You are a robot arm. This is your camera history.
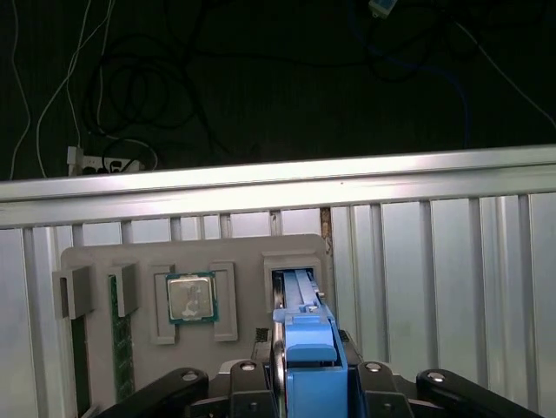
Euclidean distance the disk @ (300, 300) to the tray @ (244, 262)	105 mm
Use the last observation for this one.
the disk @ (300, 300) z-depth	164 mm
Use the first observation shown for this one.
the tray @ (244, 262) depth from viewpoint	263 mm
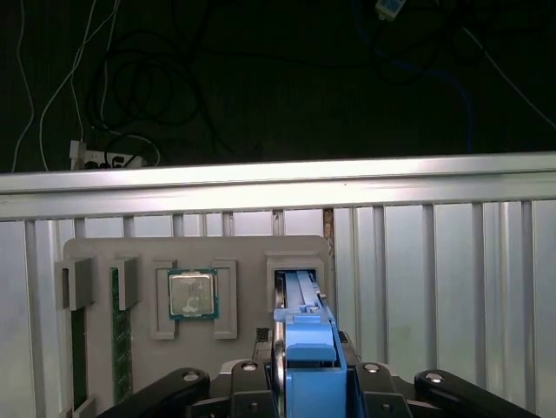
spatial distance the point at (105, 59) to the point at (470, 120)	1191 mm
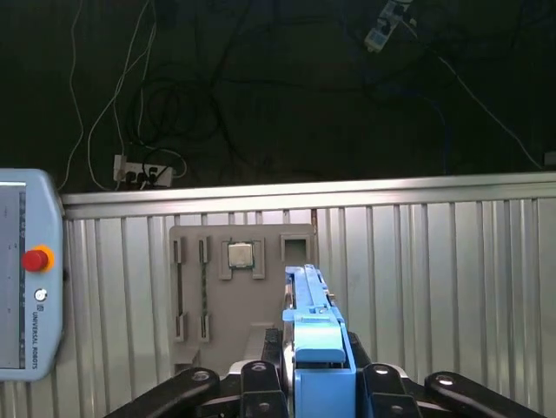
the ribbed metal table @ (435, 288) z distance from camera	495 mm
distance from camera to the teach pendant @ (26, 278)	465 mm
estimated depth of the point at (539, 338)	494 mm
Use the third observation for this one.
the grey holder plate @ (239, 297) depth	490 mm
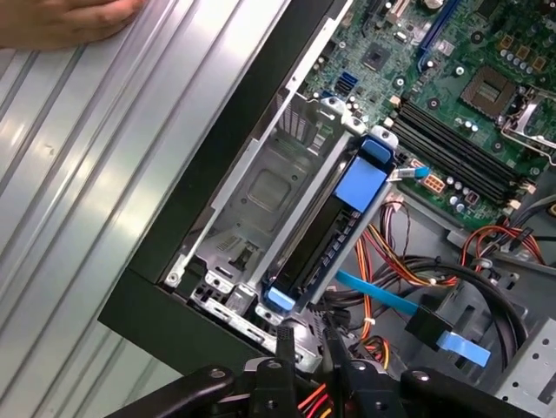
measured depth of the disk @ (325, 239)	204 mm
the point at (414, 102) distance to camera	333 mm
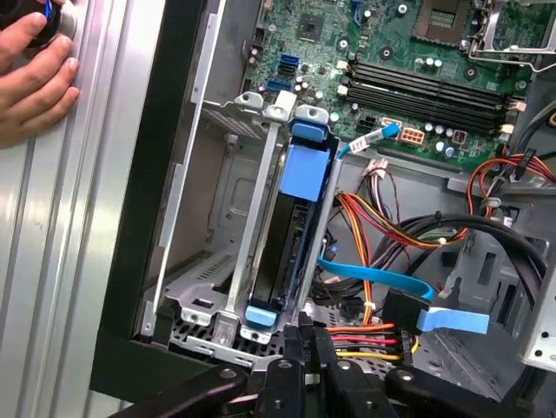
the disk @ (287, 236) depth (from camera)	189 mm
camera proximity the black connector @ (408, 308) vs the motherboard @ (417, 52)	the black connector
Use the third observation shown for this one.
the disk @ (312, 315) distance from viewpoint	140 mm
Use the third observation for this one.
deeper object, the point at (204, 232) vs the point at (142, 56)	the point at (142, 56)
